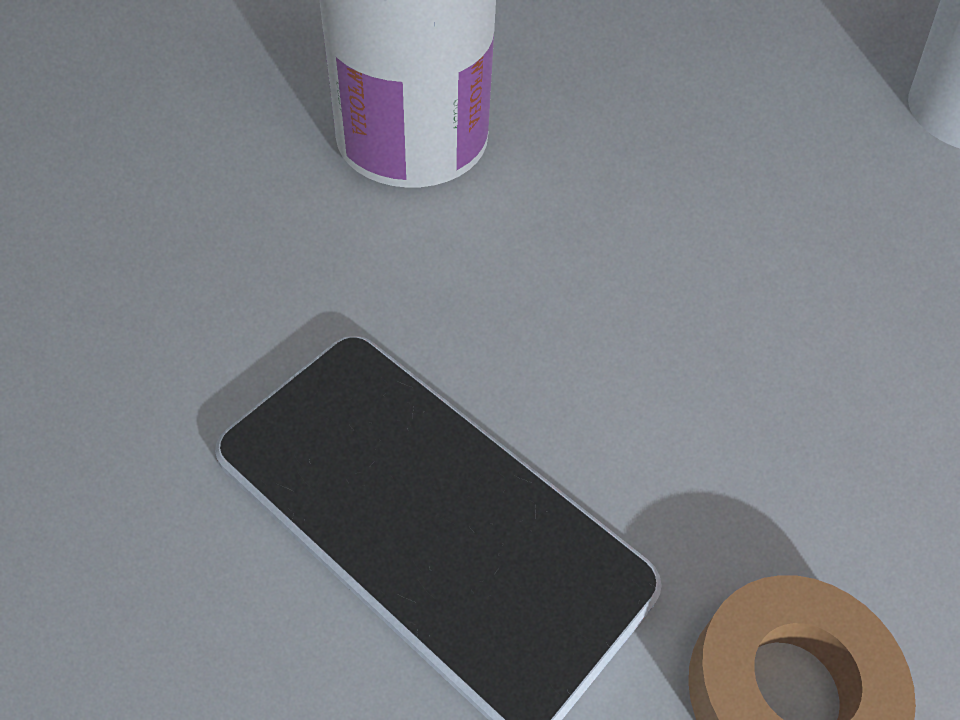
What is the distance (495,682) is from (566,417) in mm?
104

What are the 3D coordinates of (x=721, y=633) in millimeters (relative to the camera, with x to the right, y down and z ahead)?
(74, 83, 282)

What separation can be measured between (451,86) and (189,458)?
6.84 inches

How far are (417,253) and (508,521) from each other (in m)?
0.131

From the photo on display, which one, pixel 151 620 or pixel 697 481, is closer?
pixel 151 620

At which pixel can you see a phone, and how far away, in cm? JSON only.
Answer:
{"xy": [441, 531], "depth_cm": 30.9}

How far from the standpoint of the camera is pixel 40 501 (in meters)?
0.319

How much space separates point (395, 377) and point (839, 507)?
0.166 m

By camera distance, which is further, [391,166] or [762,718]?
[391,166]

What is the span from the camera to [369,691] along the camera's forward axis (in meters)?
0.287

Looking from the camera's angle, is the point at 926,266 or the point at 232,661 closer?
the point at 232,661

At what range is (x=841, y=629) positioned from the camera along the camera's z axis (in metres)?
0.284

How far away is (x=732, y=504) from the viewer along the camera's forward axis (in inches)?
12.91

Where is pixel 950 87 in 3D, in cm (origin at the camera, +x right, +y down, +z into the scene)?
(21.4, -12.4, 42.0)

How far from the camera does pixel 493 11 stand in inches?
14.20

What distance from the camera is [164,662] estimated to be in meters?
0.289

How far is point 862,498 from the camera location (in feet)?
1.087

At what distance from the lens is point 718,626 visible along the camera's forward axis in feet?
0.929
